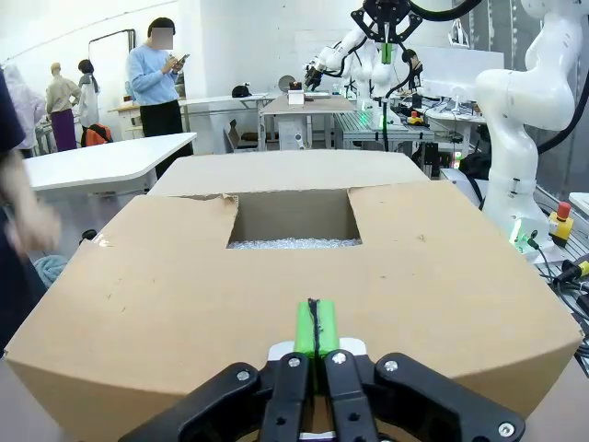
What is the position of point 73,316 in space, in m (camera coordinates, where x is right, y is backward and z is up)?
(-0.139, -0.173, -0.057)

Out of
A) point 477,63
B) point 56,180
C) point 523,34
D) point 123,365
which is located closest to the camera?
point 123,365

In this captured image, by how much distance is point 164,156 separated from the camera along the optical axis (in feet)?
3.401

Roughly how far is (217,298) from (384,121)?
6.712 ft

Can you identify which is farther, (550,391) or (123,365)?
(550,391)

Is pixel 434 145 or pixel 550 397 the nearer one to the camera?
pixel 550 397

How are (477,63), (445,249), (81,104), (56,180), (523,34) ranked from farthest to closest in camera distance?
(81,104)
(523,34)
(477,63)
(56,180)
(445,249)

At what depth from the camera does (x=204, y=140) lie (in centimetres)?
374.9

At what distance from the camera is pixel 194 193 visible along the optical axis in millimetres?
350

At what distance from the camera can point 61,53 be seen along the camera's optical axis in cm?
400.0

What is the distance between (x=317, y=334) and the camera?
0.130m

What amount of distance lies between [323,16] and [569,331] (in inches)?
204.68

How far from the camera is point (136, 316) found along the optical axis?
0.583 ft

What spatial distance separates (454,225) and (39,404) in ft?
1.308

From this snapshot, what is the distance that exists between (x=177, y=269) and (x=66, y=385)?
0.110 metres

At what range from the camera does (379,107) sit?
2480 mm

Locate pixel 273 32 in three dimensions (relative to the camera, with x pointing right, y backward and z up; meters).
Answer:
(-0.281, -4.328, 2.835)

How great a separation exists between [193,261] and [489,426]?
20.4 cm

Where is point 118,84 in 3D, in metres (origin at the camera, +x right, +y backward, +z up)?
(-2.668, -4.292, 2.164)

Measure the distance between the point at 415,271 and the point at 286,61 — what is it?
197.24 inches

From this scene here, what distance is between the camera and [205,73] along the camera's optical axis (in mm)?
3602

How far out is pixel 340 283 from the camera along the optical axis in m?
0.202

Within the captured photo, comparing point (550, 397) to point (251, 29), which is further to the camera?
point (251, 29)
